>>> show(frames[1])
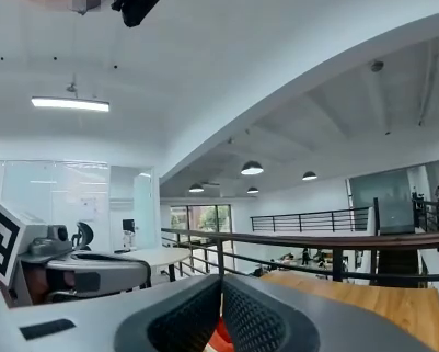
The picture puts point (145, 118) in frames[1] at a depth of 371 centimetres.
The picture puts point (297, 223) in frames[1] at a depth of 693 centimetres.
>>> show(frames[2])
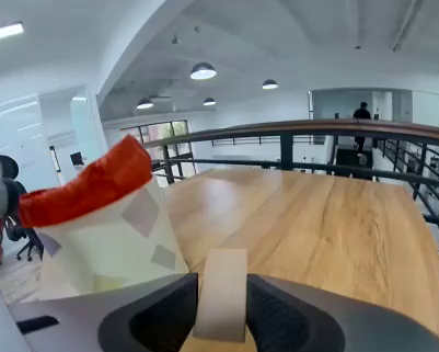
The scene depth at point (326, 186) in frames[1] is 606 centimetres.
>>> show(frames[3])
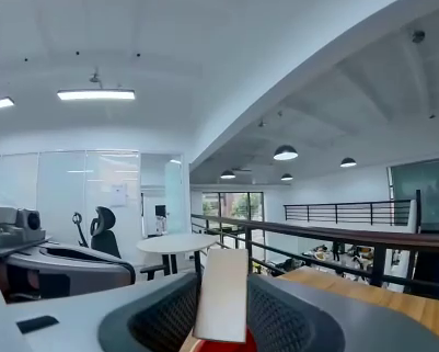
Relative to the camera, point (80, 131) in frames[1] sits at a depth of 290 centimetres.
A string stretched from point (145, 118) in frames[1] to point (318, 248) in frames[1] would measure 414 centimetres.
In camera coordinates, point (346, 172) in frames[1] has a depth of 525 centimetres.
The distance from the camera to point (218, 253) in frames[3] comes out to 11 centimetres.
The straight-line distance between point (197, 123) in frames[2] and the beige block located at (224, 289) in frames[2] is 808 centimetres.
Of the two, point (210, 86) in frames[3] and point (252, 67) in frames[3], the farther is point (210, 86) in frames[3].
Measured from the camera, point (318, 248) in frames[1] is 94 centimetres away.
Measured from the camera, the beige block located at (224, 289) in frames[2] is 9 centimetres away.
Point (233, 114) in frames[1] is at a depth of 173 centimetres.
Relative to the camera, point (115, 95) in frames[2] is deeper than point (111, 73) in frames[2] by 289 centimetres.
